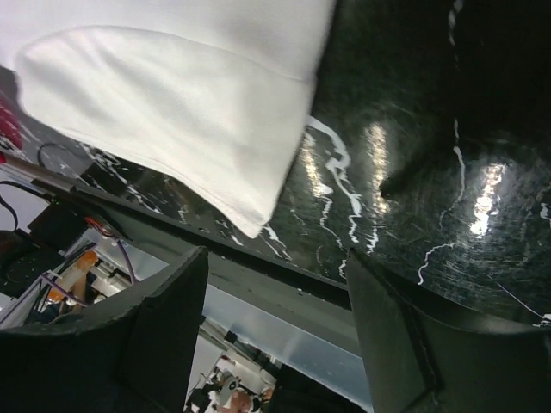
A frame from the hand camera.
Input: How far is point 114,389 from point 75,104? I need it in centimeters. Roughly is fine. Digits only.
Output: 18
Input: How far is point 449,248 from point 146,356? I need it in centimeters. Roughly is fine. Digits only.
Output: 12
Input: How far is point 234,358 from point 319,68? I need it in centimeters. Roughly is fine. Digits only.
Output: 102
